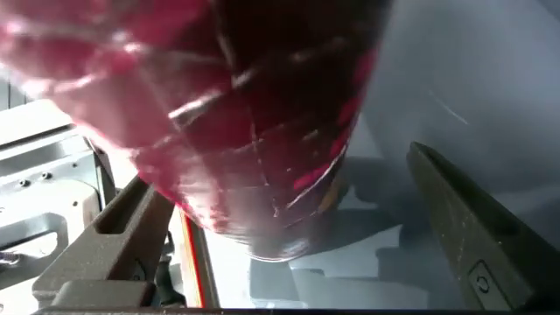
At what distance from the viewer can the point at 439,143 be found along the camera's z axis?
187 millimetres

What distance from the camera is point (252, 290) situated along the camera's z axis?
0.164 m

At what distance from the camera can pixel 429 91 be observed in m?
0.203

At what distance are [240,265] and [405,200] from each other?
10.8cm

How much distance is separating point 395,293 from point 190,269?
120mm

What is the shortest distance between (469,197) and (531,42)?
206 mm

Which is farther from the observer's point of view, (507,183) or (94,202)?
(94,202)

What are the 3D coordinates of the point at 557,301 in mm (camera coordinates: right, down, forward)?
(60, 31, 60)

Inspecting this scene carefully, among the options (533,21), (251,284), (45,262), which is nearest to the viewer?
(251,284)

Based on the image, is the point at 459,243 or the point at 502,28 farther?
the point at 502,28

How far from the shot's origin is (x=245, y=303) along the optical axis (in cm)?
16.2

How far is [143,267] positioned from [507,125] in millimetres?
225

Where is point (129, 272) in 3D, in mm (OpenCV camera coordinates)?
(-39, 30, 74)

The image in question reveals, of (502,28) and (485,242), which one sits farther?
(502,28)

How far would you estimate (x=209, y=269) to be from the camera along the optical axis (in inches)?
6.75

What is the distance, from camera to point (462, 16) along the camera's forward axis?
22.7 centimetres

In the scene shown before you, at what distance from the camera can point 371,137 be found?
0.633 ft

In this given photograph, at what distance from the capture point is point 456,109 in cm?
19.5

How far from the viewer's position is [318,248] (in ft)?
0.555

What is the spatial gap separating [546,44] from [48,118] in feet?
1.675

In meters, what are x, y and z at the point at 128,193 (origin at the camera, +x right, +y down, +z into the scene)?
(-0.047, 0.011, 0.089)

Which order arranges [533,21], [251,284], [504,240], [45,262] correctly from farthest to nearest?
[45,262] > [533,21] > [251,284] > [504,240]

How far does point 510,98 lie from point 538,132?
2.9 cm
